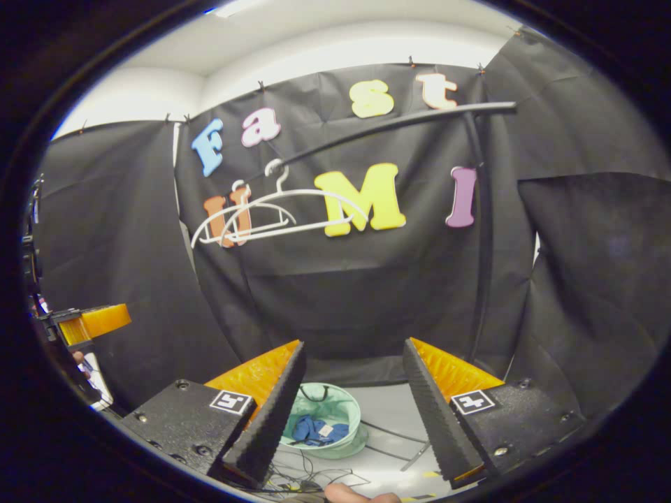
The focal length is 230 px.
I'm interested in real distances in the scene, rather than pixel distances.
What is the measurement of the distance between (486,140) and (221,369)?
1.857 metres

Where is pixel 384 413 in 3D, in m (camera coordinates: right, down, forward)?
(0.234, 0.974, 0.882)

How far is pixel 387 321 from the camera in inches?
43.24

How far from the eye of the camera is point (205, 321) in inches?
35.65

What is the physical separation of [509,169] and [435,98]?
1.641 feet

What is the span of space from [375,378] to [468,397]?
1406mm

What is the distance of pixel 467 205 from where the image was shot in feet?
2.761

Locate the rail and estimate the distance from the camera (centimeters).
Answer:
[395, 125], 26.2 centimeters

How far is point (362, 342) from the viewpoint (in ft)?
3.909

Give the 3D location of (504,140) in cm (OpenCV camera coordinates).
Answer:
(75.6, -59.6, 69.8)

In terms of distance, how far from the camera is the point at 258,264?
110.4 cm

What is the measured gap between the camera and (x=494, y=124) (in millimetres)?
698

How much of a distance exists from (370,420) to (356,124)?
5.386 ft

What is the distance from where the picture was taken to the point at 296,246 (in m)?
1.034

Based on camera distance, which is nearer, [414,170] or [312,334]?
[414,170]

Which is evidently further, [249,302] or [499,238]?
[249,302]

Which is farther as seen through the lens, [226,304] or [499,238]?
[226,304]

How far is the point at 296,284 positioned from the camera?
109.5 centimetres

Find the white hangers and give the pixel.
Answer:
(269,209)

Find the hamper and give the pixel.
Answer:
(337, 405)
